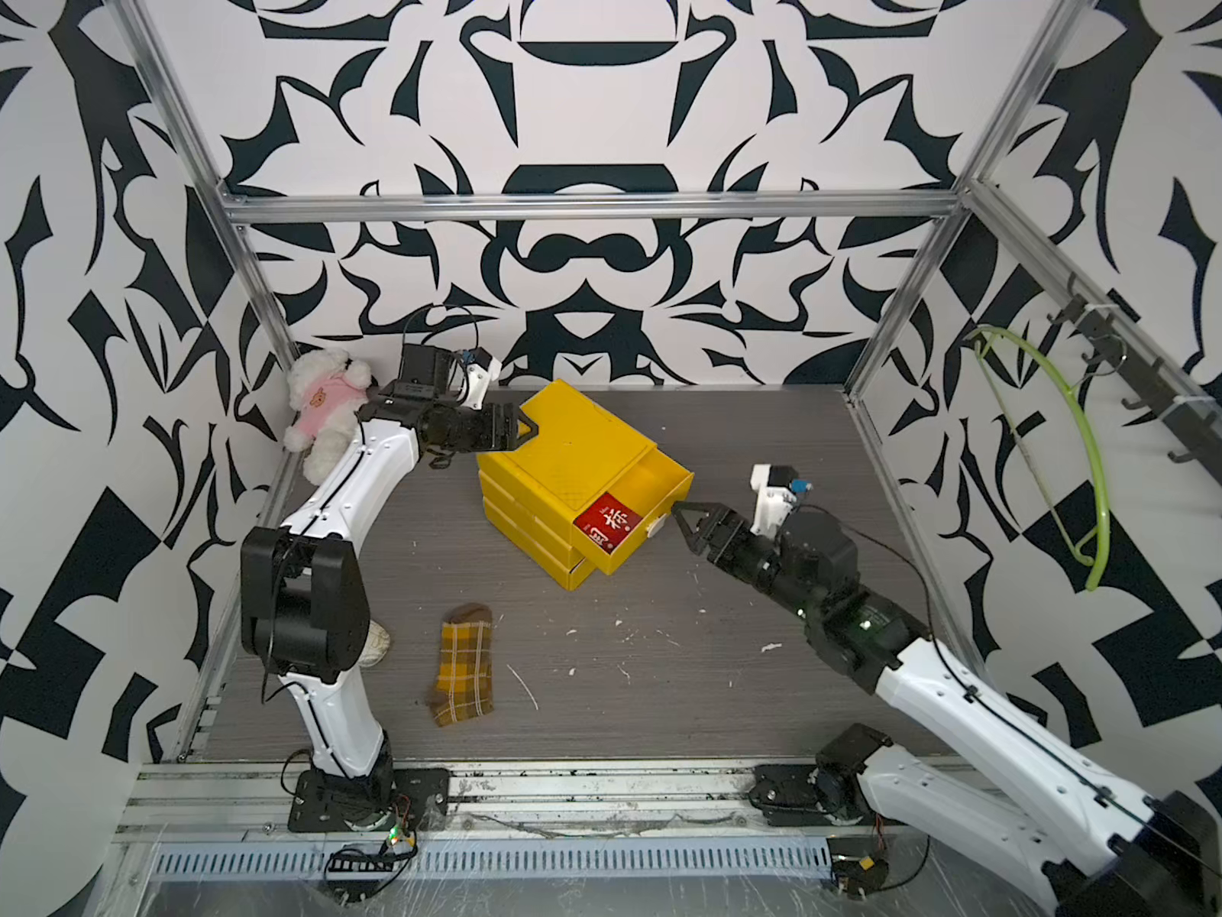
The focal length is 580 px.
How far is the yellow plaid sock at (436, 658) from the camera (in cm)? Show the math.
Actual span ≈ 13.1 cm
Edges: (429, 704), (442, 613)
Apparent span = √((442 − 429)² + (704 − 613)²) = 92 px
Distance from the camera = focal length × actual span ÷ apparent span = 580 × 13.1 ÷ 92 = 82.6 cm
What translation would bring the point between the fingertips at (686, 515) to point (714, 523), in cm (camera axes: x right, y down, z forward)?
1.2, -0.1, -9.5
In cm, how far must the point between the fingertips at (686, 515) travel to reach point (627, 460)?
12.2
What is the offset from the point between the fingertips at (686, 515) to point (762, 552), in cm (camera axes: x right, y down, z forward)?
6.1, 2.8, -11.2
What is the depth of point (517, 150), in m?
0.892
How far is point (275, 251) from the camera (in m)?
1.006
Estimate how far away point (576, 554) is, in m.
0.816
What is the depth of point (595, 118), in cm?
85.8
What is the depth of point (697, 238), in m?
1.013
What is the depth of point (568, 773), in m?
0.787
